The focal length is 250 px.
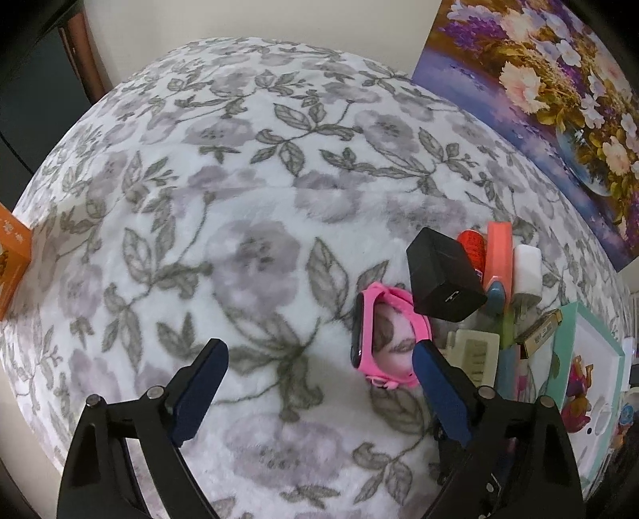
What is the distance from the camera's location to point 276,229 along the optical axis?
0.16 m

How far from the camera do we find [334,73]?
0.25m

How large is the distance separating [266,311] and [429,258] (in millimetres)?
104

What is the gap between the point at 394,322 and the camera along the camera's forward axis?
15.4cm

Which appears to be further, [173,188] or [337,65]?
[337,65]

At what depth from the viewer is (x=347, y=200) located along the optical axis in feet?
0.55

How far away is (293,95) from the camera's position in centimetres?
22.2

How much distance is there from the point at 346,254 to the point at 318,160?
0.09 meters

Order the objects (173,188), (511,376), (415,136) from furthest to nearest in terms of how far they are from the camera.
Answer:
(415,136), (173,188), (511,376)

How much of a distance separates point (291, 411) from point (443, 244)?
5.53 inches

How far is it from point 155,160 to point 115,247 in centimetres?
9.2

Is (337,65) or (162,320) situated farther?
(337,65)

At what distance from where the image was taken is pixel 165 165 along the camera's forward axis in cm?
17.7

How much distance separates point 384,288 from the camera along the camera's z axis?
143 mm

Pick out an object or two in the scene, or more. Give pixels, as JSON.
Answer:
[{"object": "flower painting", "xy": [550, 95]}, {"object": "orange box", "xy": [12, 255]}]

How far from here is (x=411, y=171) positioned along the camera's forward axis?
19.7 centimetres

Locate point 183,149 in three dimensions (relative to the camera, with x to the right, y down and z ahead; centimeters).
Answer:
(-12.7, -11.7, 18.4)

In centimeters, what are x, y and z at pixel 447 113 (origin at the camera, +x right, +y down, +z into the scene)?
(17.3, -21.6, 24.3)
